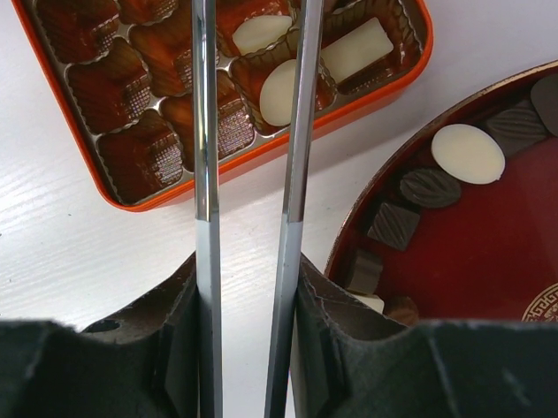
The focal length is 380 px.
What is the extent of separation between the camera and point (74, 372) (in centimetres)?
4.2

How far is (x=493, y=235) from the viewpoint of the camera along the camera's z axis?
0.225 m

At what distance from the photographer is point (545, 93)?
200 mm

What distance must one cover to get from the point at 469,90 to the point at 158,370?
226 mm

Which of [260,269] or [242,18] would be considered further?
[260,269]

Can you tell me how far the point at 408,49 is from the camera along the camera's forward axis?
184mm

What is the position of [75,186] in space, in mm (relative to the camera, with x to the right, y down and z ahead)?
(-146, -16, 264)

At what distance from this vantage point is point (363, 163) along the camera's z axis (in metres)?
0.236

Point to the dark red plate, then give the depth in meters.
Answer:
(551, 226), 0.222 meters

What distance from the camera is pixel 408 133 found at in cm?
23.1

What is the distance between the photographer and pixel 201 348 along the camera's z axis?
0.340ft

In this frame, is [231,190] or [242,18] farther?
[231,190]

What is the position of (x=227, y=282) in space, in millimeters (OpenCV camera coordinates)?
(-35, 49, 255)

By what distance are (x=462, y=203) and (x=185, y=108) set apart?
167 mm

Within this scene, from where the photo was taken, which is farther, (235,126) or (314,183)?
(314,183)

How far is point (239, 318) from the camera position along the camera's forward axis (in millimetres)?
257

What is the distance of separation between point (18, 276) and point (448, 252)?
304 millimetres

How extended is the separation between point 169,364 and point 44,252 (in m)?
0.251
